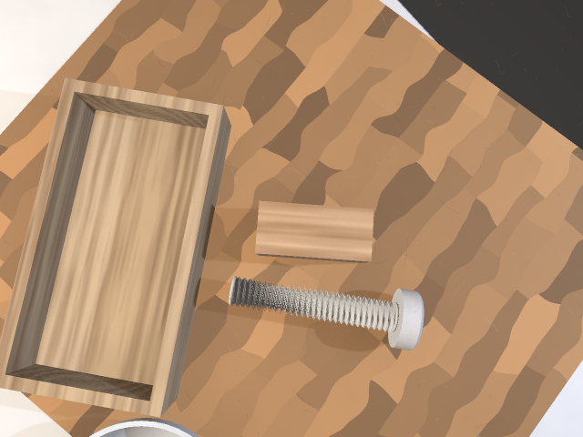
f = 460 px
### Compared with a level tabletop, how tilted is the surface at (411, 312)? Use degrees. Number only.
17

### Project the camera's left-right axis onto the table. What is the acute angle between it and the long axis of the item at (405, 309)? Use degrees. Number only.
9

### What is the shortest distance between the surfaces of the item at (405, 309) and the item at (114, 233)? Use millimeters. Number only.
25

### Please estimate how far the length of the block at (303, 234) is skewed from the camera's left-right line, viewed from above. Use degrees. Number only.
4

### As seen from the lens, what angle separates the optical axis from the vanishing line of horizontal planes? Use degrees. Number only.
83

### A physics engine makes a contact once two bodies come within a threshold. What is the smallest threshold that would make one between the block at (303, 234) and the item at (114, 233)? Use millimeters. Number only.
33

